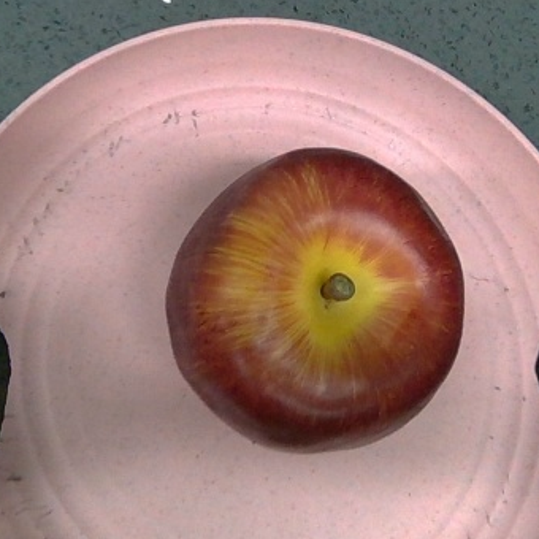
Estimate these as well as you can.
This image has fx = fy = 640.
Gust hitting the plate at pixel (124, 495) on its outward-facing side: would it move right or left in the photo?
right
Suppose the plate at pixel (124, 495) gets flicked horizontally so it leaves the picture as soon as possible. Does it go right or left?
left
